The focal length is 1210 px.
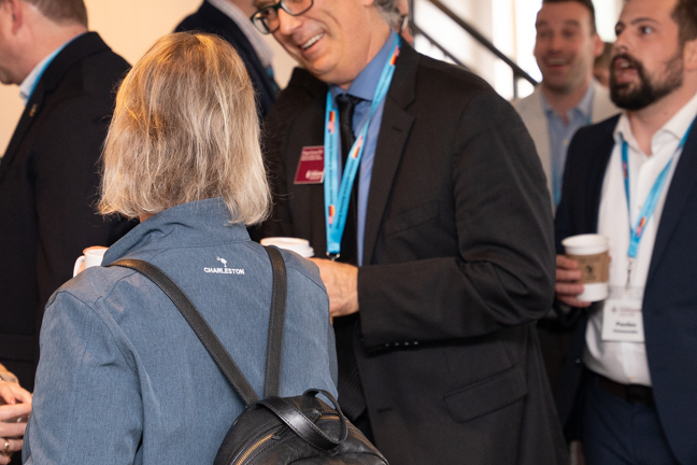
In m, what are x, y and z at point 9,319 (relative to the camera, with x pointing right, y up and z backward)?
(-0.72, -0.18, -2.58)

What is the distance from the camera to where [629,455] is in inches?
110

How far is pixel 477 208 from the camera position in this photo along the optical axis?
7.26 feet

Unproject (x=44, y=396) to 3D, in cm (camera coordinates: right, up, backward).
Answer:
(-38, -20, -151)

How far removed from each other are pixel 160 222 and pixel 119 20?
12.3ft

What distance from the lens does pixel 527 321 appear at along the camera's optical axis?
2.34 meters

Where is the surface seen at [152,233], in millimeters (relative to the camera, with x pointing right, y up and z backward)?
(-262, -1, -1616)

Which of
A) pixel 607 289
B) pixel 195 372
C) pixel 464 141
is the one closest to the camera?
pixel 195 372

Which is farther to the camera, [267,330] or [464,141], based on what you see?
[464,141]

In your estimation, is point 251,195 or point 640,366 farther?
point 640,366

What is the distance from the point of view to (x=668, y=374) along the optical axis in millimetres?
2692

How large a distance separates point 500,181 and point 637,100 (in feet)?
2.85

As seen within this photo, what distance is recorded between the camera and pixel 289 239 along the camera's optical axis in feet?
6.60

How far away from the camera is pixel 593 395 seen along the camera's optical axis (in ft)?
9.57

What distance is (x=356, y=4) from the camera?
2343 millimetres

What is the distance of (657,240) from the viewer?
2755mm

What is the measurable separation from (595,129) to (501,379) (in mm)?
1044

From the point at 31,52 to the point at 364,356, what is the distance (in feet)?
3.84

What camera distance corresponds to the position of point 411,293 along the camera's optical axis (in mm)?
2148

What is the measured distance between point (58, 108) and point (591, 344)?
4.36ft

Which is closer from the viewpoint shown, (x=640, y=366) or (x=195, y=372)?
(x=195, y=372)

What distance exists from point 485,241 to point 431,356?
24 centimetres

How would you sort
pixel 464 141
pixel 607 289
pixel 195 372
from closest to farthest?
pixel 195 372
pixel 464 141
pixel 607 289
